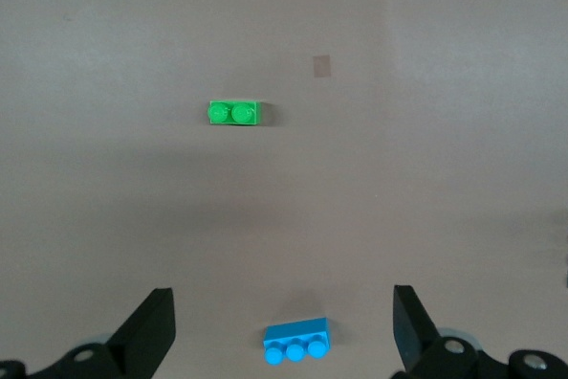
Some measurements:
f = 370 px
Q1. wrist view, fingers at the block seen at <296, 340>, up or down? Use a full sentence.
A1. For the fingers to point right at the block seen at <296, 340>, the wrist-cam view says move down.

Q2. gripper pushed 80 cm where it points... still short of the block seen at <296, 340>?
A2. No

